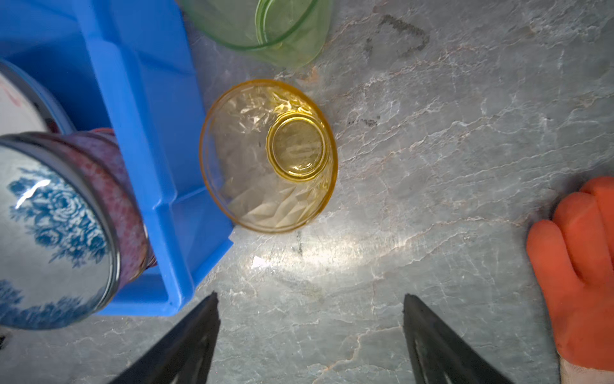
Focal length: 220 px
the blue flowered bowl at (60, 255) camera range ... 5.0 inches.
the orange glove at (559, 263) from gripper fingertips ... 8.7 inches.
